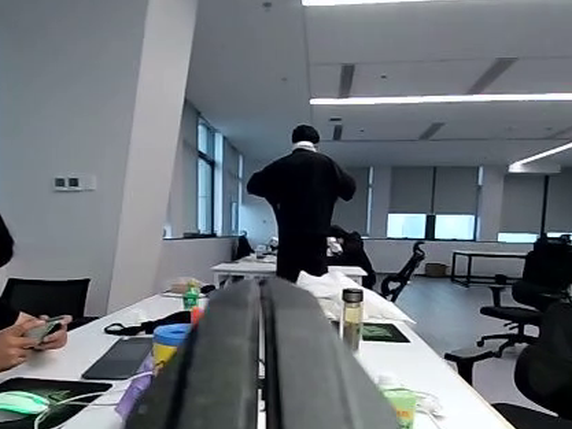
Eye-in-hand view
pixel (383, 337) or pixel (295, 354) in front: pixel (295, 354)
pixel (446, 381) depth beyond pixel (484, 417) (metres): 0.196
pixel (232, 361) camera distance (metres): 0.063
measured depth of pixel (305, 321) (metres): 0.075
depth reading for pixel (118, 370) (metres): 0.931
